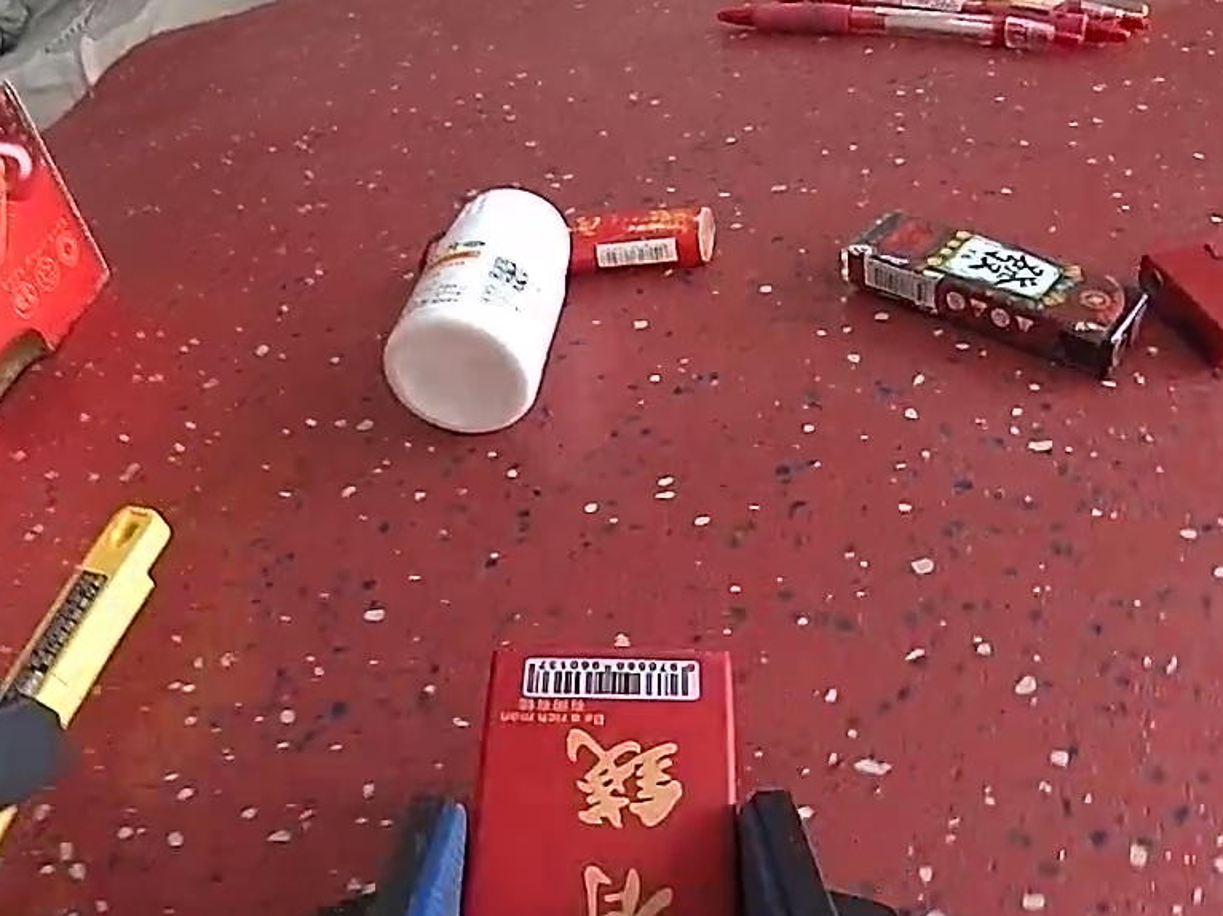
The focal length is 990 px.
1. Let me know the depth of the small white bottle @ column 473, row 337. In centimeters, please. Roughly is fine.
Approx. 19 cm
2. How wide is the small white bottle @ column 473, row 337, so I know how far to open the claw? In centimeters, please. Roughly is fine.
Approx. 3 cm
